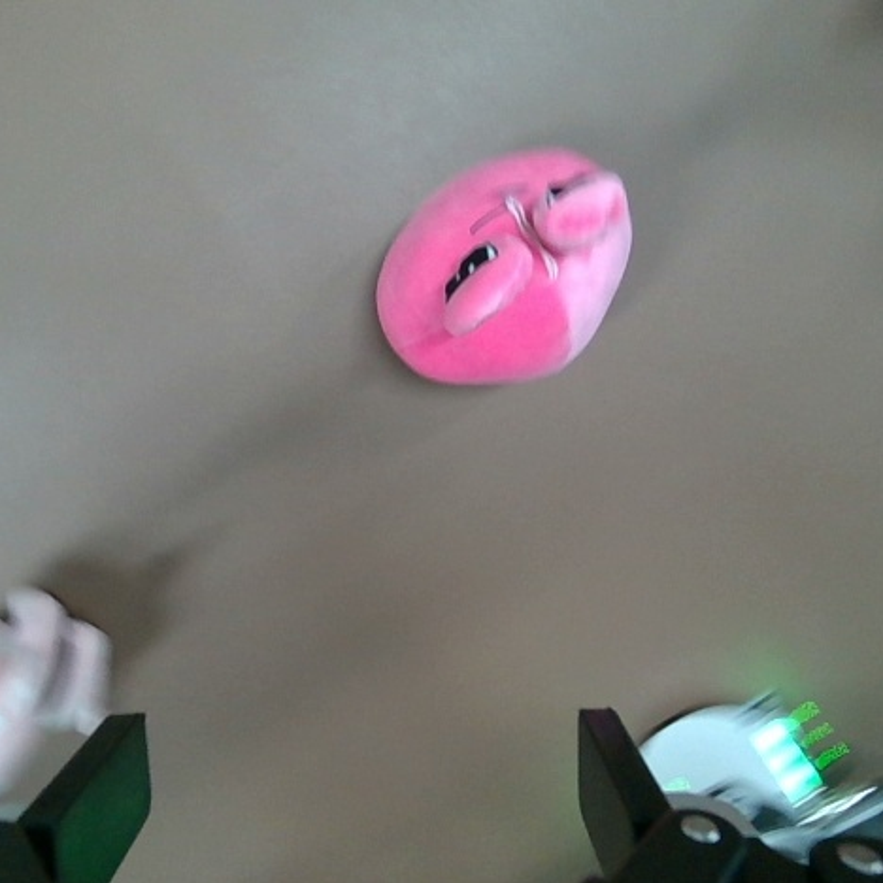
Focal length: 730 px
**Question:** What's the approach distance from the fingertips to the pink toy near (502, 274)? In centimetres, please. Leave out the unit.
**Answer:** 26.0

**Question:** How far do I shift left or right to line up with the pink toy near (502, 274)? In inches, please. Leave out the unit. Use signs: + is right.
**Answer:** 2.5

